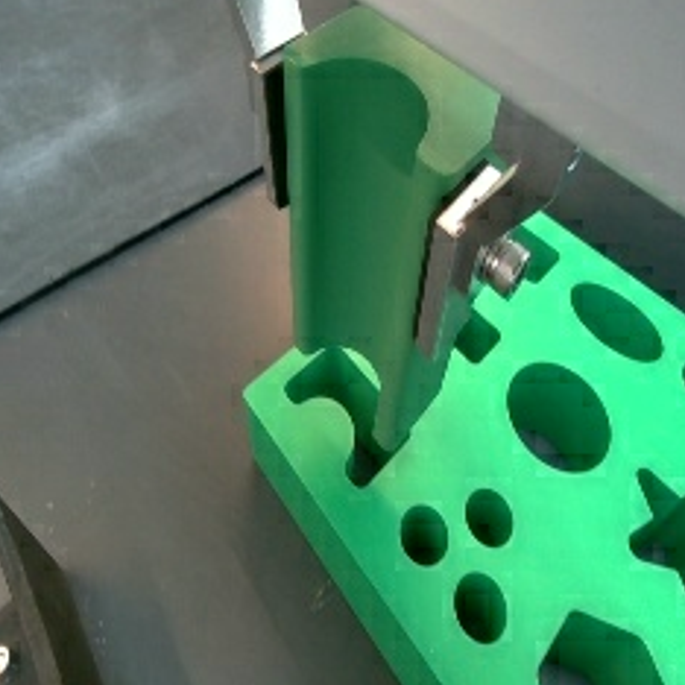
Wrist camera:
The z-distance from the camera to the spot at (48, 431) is 286 mm.
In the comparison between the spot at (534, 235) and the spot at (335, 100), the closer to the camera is the spot at (335, 100).
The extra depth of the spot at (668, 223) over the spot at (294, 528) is 85 mm.
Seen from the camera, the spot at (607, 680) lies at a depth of 207 mm.
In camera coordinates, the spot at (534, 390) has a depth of 269 mm.
